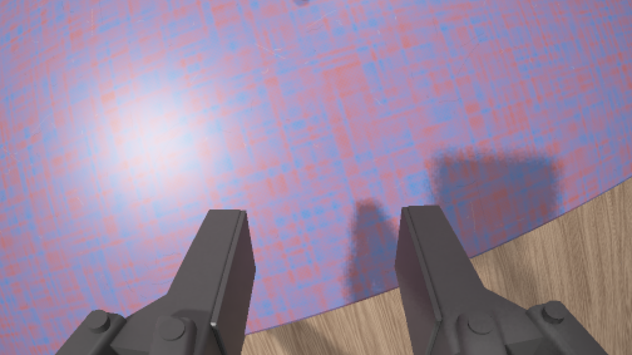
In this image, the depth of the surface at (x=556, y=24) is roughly 21.1 centimetres.
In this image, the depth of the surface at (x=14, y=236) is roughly 19.7 centimetres.
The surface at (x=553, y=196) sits 21.4 centimetres from the camera.
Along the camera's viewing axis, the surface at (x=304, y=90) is 20.4 centimetres out.
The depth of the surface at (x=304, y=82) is 20.4 centimetres.
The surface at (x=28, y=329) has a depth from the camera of 20.0 centimetres.
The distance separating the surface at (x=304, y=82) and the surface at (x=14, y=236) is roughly 21.8 centimetres.
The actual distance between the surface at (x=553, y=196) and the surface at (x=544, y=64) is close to 8.7 centimetres.
